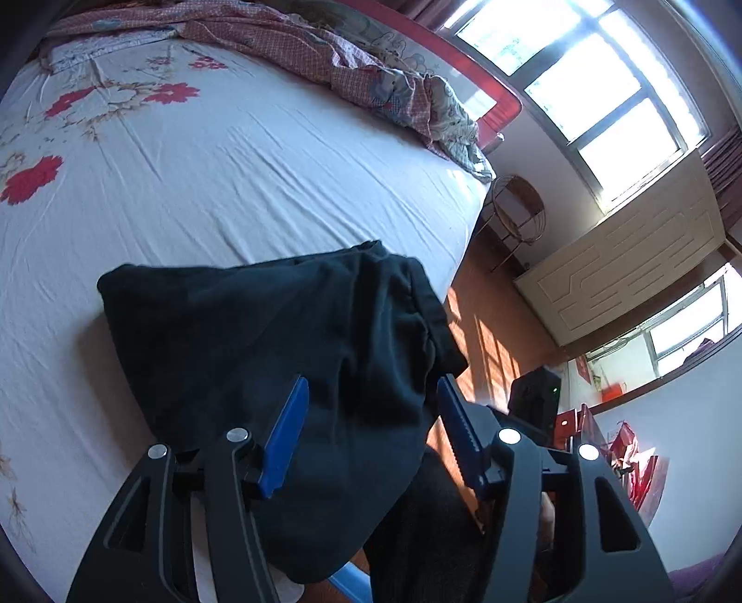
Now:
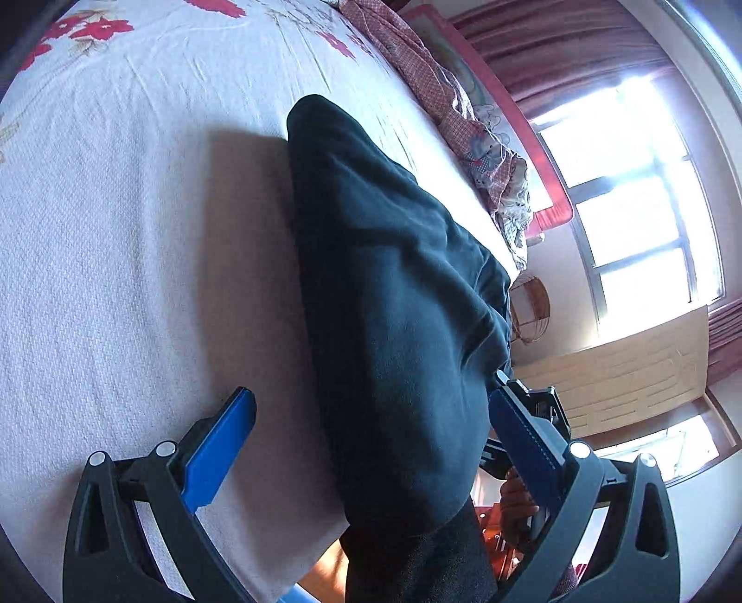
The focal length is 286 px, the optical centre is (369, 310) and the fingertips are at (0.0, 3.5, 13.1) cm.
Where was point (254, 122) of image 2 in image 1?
[99, 306]
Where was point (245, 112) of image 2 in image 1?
[90, 303]
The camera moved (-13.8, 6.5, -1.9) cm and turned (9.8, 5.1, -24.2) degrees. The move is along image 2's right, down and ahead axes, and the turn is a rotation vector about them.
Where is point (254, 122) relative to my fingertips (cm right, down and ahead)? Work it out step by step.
Match in image 1: (99, 306)
Lens distortion: too large to triangulate
Estimated depth ≈ 16.0 cm
Right of the camera ≈ -8.2 cm
Down from the camera ≈ -13.5 cm
Offset = (right, down, depth) − fingertips = (-8.2, -13.5, 16.0) − (0.0, 3.5, 13.1) = (-8.2, -17.0, 2.9) cm
Between the fingers? no
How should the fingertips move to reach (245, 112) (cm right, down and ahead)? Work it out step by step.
Match in image 1: (90, 303)
Lens distortion: too large to triangulate
Estimated depth ≈ 15.4 cm
Right of the camera ≈ -8.9 cm
Down from the camera ≈ -14.3 cm
Offset = (right, down, depth) − fingertips = (-8.9, -14.3, 15.4) − (0.0, 3.5, 13.1) = (-8.9, -17.8, 2.3) cm
Between the fingers? no
